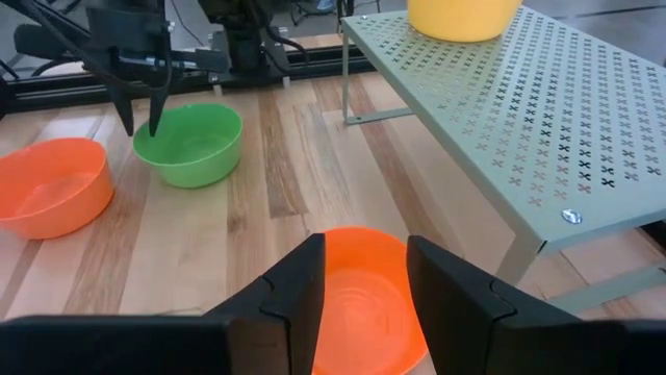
How much approach distance remains between the fingertips and the small glossy green plastic bowl near (190,151) in m? A rough figure will do.
0.32 m.
Compute the distance along the gripper's forward axis from the finger tips to the orange bowl near (56,186). In m, please. A rough figure will do.
0.26 m.
Before grasping the orange bowl near (56,186), does the gripper need to go left?
Yes.
